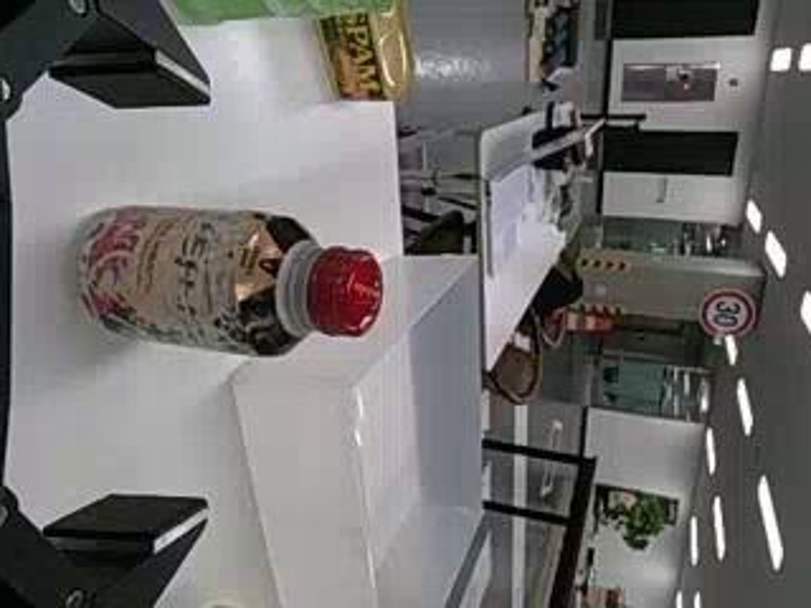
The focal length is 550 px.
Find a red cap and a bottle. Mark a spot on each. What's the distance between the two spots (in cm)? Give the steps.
Red cap: at (345, 272), depth ≈ 22.2 cm
Bottle: at (219, 282), depth ≈ 21.7 cm
Offset across the image ≈ 4.9 cm
Depth offset = 22.2 − 21.7 = 0.5 cm
Straight-line distance = √(offset across the image² + depth offset²) = √(4.9² + 0.5²) = 4.9 cm
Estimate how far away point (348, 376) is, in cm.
33.2
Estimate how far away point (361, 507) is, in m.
0.348
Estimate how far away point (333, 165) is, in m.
0.452
